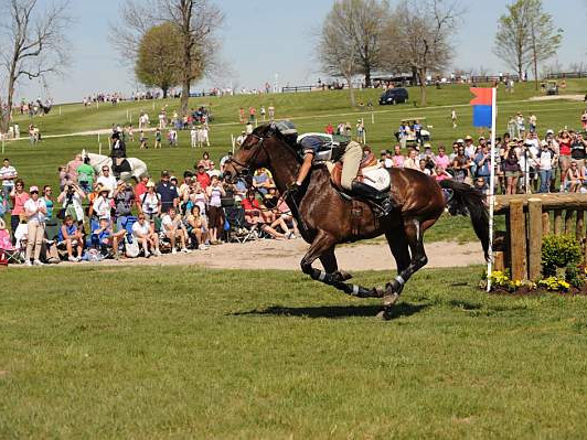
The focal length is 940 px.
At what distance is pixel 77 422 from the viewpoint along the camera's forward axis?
755 cm

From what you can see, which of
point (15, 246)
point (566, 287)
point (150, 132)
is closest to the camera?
point (566, 287)

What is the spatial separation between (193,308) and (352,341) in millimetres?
3926

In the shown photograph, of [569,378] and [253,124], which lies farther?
[253,124]

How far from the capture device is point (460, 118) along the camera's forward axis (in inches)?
2485

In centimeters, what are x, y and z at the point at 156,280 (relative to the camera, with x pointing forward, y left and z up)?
(1715, 250, -110)

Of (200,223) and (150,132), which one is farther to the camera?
(150,132)

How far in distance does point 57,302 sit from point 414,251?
553 cm

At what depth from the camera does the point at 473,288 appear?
14.9 meters

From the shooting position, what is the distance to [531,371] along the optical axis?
8.91m

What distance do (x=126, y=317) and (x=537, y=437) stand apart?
23.5 feet

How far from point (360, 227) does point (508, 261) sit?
10.1 ft

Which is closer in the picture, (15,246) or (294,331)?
(294,331)

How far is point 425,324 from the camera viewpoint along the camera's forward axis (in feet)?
38.9

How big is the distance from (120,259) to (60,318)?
30.6 ft

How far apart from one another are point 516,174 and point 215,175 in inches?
404

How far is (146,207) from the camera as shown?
24008 mm

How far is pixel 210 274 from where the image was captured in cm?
1823

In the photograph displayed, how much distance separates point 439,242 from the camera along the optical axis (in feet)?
75.7

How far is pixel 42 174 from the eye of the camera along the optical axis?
38240mm

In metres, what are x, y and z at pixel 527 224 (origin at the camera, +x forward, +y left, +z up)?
(14.44, -3.61, -0.07)

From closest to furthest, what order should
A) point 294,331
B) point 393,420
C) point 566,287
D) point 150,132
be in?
point 393,420 < point 294,331 < point 566,287 < point 150,132

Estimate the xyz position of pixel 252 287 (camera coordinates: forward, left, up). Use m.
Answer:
(16.25, 0.71, -1.16)
